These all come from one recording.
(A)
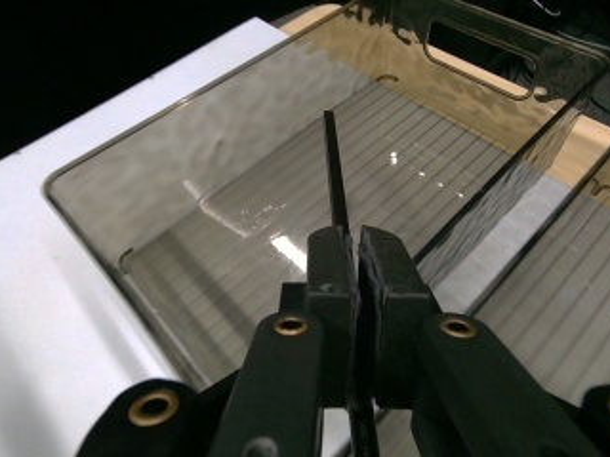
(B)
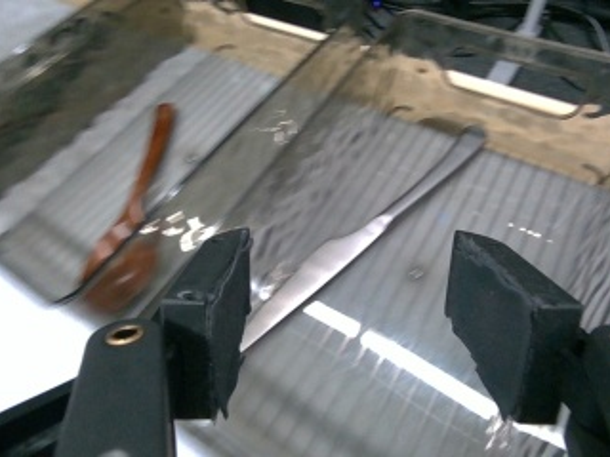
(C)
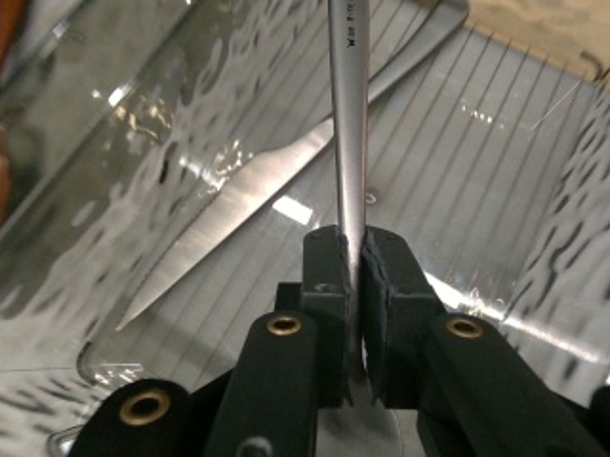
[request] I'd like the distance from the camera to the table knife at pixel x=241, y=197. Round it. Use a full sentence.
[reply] The table knife at pixel x=241, y=197 lies at roughly 19 centimetres from the camera.
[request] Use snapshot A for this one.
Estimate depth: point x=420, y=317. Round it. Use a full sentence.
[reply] The estimated depth of point x=420, y=317 from the camera is 7 centimetres.
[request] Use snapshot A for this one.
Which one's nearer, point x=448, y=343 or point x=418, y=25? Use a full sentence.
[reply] Depth-wise, of point x=448, y=343 and point x=418, y=25, the nearer is point x=448, y=343.
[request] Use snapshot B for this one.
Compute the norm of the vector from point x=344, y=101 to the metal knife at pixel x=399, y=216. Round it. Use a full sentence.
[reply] The Euclidean distance from point x=344, y=101 to the metal knife at pixel x=399, y=216 measures 8 centimetres.
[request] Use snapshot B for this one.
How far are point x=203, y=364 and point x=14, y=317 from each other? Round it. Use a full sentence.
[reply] A straight line from point x=203, y=364 to point x=14, y=317 would be 24 centimetres long.
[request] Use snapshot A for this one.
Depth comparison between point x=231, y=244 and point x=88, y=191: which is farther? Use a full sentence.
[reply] Comparing point x=231, y=244 with point x=88, y=191, the object at greater depth is point x=231, y=244.
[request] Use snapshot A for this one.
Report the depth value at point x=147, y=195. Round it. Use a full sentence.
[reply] The camera depth at point x=147, y=195 is 25 centimetres.
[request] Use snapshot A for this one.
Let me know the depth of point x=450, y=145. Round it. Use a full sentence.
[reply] Point x=450, y=145 is at a depth of 29 centimetres.
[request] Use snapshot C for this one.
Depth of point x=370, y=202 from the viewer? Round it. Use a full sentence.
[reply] Point x=370, y=202 appears at a camera distance of 19 centimetres.
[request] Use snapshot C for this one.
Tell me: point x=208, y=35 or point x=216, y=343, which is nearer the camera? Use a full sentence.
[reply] Checking point x=208, y=35 against point x=216, y=343, the one with less depth is point x=208, y=35.
